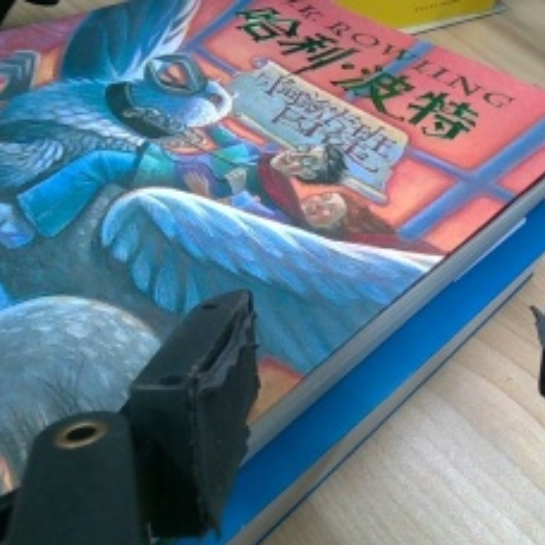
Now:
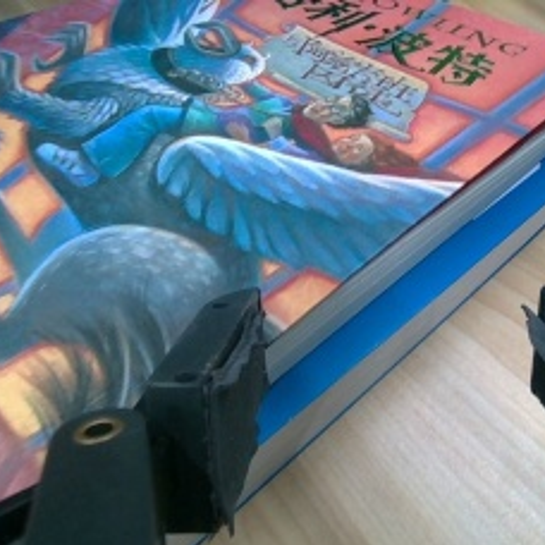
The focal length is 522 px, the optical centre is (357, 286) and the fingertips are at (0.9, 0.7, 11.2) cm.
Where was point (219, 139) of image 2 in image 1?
[176, 192]
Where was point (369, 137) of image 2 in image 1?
[342, 196]
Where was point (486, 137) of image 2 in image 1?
[468, 202]
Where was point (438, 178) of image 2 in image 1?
[416, 249]
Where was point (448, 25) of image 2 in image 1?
[431, 68]
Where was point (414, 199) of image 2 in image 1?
[389, 274]
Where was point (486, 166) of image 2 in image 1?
[468, 236]
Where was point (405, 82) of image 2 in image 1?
[383, 132]
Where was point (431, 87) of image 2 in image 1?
[411, 139]
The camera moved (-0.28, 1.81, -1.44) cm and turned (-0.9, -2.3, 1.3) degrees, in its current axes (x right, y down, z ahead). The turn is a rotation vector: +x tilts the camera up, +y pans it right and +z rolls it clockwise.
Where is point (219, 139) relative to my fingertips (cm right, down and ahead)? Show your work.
Same point in image 1: (176, 192)
Lens distortion: small
Without the rotation = (176, 192) rotated by (0.9, 2.3, -1.3) degrees = (197, 189)
Disparity in y = 189 - 139 = 50 px
Pixels from centre = 189 - 286 = -97 px
Depth = (focal length · move down - pixels from centre · move ahead) / disparity = (522 · 1.81 - (-97) · (-1.44)) / 50 = (944.82 - 139.68) / 50 = 805.14 / 50 = 16.1 cm
Right of the camera = (x - centre x) · depth / focal length = (219 - 357) · 16.1 / 522 = -4.3 cm
Down from the camera = (y - centre y) · depth / focal length = (139 - 286) · 16.1 / 522 = -4.5 cm
From the fingertips = (right, down, depth) - fingertips = (-4.3, -4.5, 16.1) - (0.9, 0.7, 11.2) = (-5.2, -5.2, 4.9) cm
Between the fingers? no
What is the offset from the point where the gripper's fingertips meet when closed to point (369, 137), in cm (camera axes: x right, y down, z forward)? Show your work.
Same point in image 1: (342, 196)
Lens distortion: small
Without the rotation = (342, 196) rotated by (0.9, 2.3, -1.3) degrees = (361, 188)
Disparity in y = 188 - 137 = 51 px
Pixels from centre = 188 - 286 = -98 px
Depth = (focal length · move down - pixels from centre · move ahead) / disparity = (522 · 1.81 - (-98) · (-1.44)) / 51 = (944.82 - 141.12) / 51 = 803.7 / 51 = 15.8 cm
Right of the camera = (x - centre x) · depth / focal length = (369 - 357) · 15.8 / 522 = 0.4 cm
Down from the camera = (y - centre y) · depth / focal length = (137 - 286) · 15.8 / 522 = -4.5 cm
From the fingertips = (right, down, depth) - fingertips = (0.4, -4.5, 15.8) - (0.9, 0.7, 11.2) = (-0.5, -5.2, 4.6) cm
Between the fingers? no
